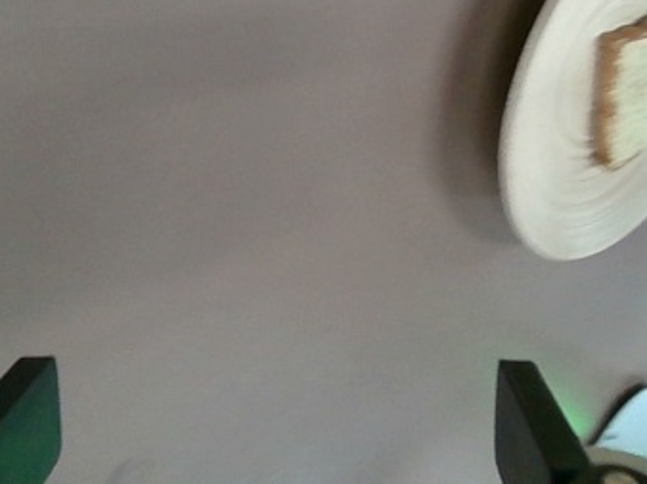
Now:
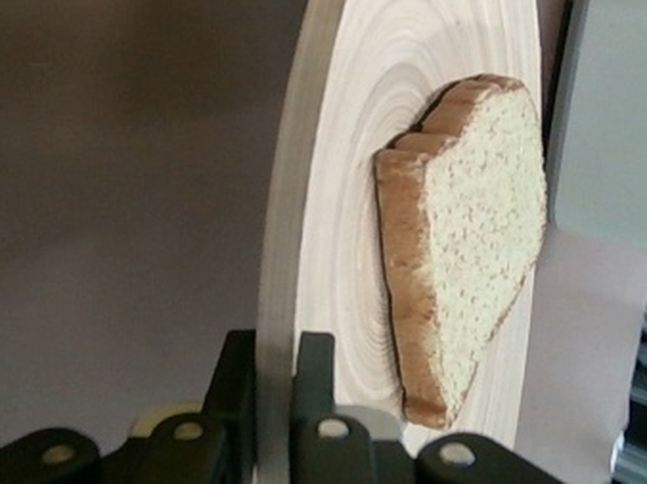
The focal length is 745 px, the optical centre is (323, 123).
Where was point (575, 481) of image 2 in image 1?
out of view
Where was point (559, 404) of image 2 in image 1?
out of view
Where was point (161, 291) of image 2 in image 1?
[461, 33]
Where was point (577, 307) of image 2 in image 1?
out of view
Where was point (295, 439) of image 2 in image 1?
on the gripper
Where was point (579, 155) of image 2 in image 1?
out of view
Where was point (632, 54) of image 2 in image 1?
out of view
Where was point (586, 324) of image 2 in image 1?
out of view
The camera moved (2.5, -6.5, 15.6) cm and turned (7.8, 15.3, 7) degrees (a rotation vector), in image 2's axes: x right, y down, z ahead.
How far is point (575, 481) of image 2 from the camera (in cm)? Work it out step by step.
Match in image 1: out of view, so can't triangulate
Depth ≈ 107.5 cm
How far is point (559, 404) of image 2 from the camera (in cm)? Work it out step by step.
Match in image 1: out of view, so can't triangulate
Depth ≈ 90.7 cm
